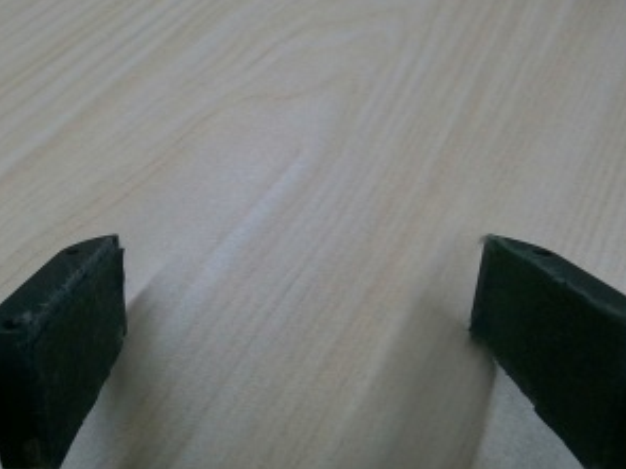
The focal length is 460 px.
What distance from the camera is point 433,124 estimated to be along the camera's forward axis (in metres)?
0.135

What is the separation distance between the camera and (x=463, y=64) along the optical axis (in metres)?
0.148

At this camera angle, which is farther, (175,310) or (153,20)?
(153,20)

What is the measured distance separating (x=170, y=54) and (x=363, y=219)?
0.266ft

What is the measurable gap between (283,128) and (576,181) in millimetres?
79

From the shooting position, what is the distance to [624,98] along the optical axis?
14.7 centimetres

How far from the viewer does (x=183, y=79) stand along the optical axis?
13.5 centimetres

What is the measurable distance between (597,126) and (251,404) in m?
0.123

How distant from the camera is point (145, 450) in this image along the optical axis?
87mm

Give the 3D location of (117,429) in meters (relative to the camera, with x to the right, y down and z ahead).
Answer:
(-0.039, 0.039, 0.088)

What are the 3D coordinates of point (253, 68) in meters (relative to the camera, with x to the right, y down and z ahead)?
(-0.018, -0.051, 0.139)

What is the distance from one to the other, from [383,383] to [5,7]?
0.551 ft

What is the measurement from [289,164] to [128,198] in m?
0.043

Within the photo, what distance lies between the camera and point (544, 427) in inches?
3.89

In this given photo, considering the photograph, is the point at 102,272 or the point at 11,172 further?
the point at 11,172

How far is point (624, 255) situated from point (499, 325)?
53 mm

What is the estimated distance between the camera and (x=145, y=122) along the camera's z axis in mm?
126

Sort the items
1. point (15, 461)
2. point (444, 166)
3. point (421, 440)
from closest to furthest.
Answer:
1. point (15, 461)
2. point (421, 440)
3. point (444, 166)

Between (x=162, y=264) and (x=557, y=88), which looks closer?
(x=162, y=264)

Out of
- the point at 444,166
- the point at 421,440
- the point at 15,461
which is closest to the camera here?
the point at 15,461

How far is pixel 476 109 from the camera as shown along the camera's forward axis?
139 millimetres

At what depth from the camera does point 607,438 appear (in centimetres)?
6.8

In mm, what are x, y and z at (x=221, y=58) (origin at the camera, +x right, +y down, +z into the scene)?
(-29, -55, 141)
